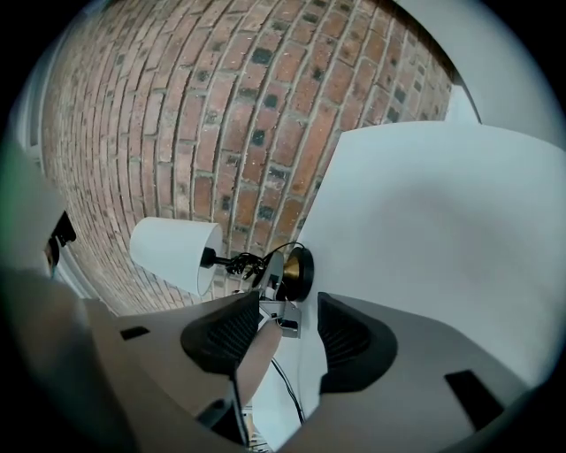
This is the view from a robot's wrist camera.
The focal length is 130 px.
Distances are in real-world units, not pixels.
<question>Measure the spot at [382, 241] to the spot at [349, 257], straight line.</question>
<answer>0.059 m</answer>
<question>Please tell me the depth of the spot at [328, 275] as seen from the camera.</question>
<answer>0.222 m</answer>
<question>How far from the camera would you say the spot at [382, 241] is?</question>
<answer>0.136 m</answer>
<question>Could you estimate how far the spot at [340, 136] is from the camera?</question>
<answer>0.267 m</answer>
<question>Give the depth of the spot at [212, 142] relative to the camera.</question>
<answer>0.254 m</answer>
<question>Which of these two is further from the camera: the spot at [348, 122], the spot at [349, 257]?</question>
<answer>the spot at [348, 122]</answer>
